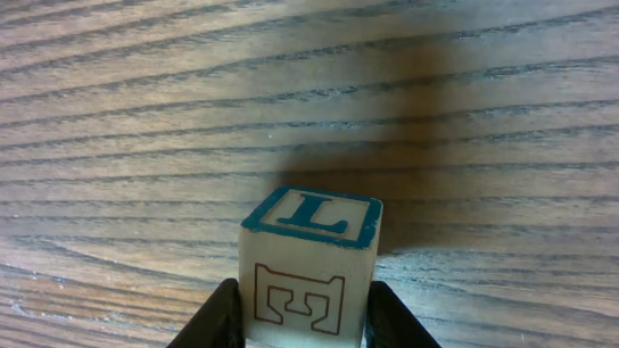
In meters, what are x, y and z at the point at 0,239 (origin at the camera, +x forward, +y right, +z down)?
(0.142, -0.118, 0.025)

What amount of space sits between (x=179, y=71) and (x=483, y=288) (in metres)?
0.108

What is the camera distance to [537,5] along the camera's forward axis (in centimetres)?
8.2

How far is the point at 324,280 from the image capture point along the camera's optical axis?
0.081m

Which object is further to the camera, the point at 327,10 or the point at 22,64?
the point at 22,64

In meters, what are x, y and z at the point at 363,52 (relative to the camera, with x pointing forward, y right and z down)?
(0.094, 0.014, -0.031)

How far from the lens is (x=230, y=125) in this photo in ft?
0.355

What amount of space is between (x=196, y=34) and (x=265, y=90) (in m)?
0.025

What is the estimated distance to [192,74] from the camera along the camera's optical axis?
0.347 ft

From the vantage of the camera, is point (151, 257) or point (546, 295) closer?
point (546, 295)

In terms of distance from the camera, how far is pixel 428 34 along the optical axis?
3.50 inches

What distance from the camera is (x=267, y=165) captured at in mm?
109

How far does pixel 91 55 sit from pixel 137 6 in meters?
0.022

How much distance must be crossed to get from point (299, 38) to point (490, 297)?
91mm

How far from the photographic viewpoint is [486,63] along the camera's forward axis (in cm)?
8.8

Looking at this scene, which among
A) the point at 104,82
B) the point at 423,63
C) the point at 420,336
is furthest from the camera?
the point at 104,82

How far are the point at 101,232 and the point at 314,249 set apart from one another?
89mm

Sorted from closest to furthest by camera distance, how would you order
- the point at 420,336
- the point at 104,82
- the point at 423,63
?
1. the point at 420,336
2. the point at 423,63
3. the point at 104,82

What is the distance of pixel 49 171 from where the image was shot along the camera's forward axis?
0.418ft

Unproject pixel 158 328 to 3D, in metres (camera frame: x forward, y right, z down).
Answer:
(0.138, -0.056, 0.057)

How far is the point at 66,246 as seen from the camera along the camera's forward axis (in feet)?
0.446

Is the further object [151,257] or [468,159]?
[151,257]
